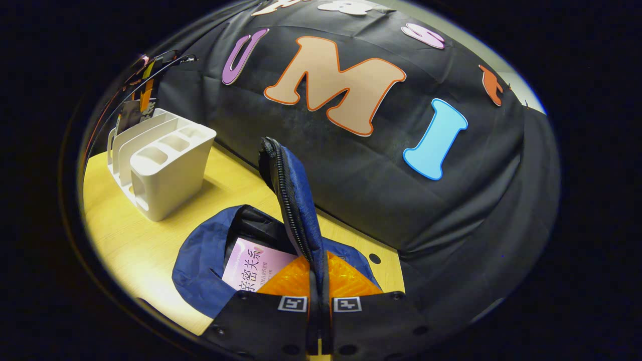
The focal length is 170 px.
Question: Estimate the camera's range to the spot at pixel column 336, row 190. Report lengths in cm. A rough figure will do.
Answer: It's 52 centimeters away.

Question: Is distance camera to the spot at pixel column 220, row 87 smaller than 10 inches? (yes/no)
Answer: No

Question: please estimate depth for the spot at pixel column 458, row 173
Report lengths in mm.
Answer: Looks like 420 millimeters.

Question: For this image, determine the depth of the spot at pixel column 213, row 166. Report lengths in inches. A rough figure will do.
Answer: Looks like 19 inches.

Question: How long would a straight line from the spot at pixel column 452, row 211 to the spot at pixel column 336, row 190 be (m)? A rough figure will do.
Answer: Around 0.48 meters.

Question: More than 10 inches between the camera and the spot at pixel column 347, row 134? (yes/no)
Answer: Yes

